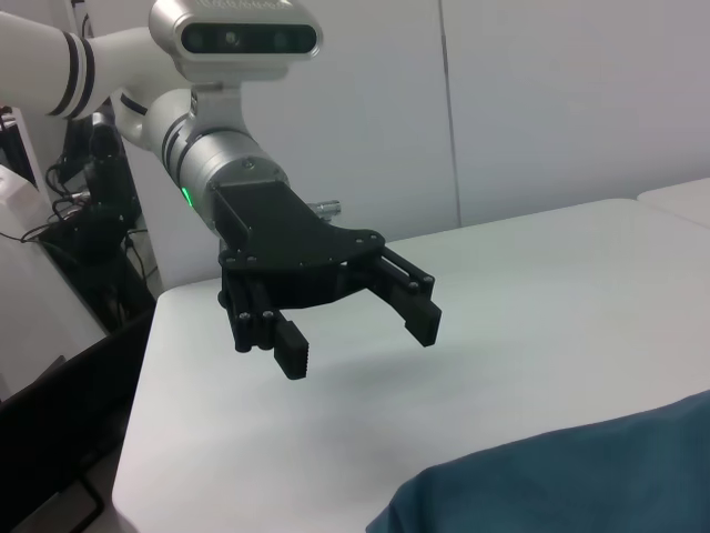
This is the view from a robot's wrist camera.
[INFO] distance the surface at 223,369 to the table @ 361,345 (cm): 12.8
[INFO] the table @ 361,345 camera depth (cm): 60.8
[INFO] distant one of the surface at 639,218, the surface at 223,369: surface at 639,218
[INFO] estimated 3D distance, the surface at 549,53 to the surface at 418,63 (cm): 17.0
[INFO] estimated depth of the surface at 549,53 (cm): 88.0
[INFO] the surface at 672,67 observed depth (cm): 88.8
[INFO] the surface at 42,320 distance from lens (cm): 183.6
[INFO] the surface at 652,508 depth (cm): 34.8
